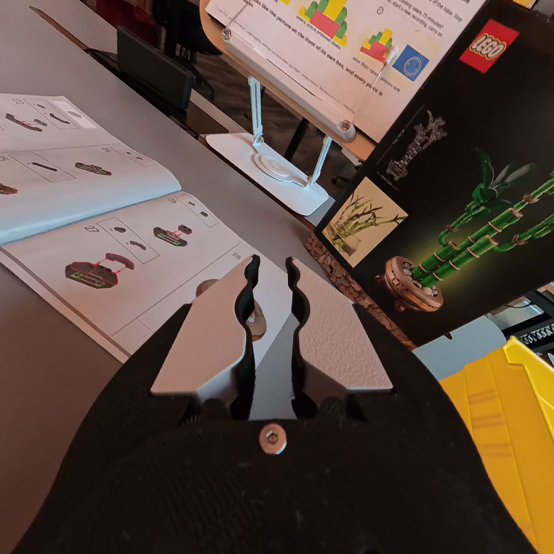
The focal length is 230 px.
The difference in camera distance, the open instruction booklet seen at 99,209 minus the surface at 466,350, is -155 mm.
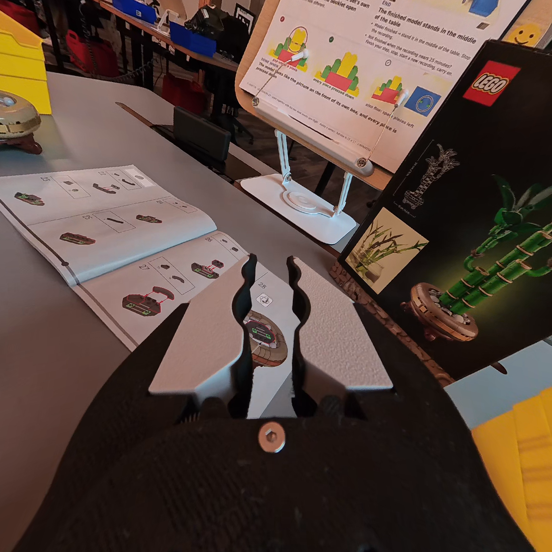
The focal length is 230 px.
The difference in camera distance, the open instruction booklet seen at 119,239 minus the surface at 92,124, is -185 mm.
